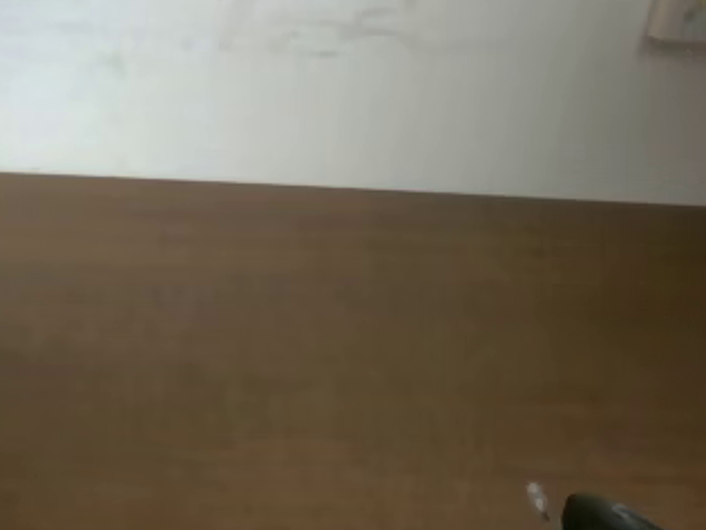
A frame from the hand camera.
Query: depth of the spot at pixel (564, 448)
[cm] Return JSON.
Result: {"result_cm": 38.3}
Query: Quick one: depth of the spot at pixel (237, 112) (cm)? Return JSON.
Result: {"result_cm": 59.7}
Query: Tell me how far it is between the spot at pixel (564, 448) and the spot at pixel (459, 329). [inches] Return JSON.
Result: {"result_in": 4.1}
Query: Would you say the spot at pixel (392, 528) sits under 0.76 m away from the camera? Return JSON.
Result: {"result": true}
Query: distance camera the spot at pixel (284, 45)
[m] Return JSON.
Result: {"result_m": 0.578}
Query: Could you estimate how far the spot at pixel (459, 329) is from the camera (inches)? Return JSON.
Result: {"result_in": 18.3}
